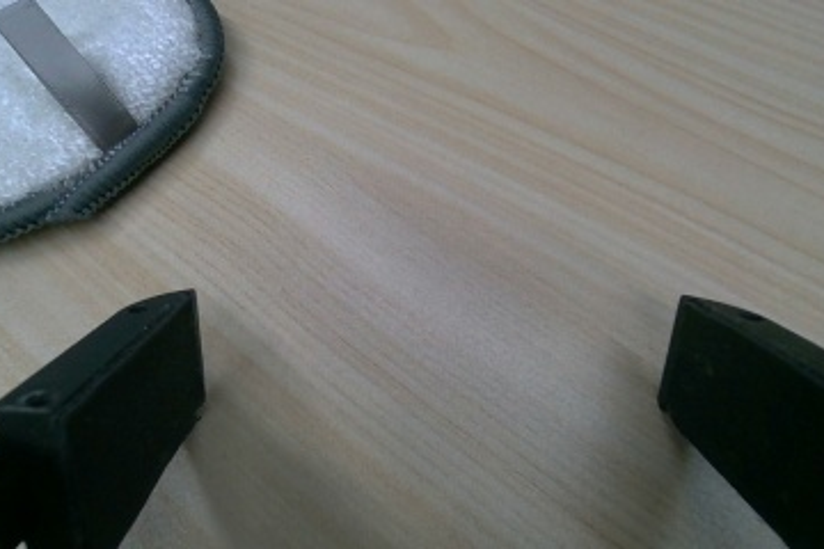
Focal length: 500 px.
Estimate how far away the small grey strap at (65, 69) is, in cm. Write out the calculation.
Actual size ≈ 1.0 cm
Edge pixels: (47, 86), (81, 56)
Size in pixels = √((81 - 47)² + (86 - 56)²) = 45 px
Depth = focal length · actual size / size in pixels = 500 · 1.0 / 45 = 11.1 cm
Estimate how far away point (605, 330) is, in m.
0.105
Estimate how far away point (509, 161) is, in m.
0.126
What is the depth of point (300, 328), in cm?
10.5
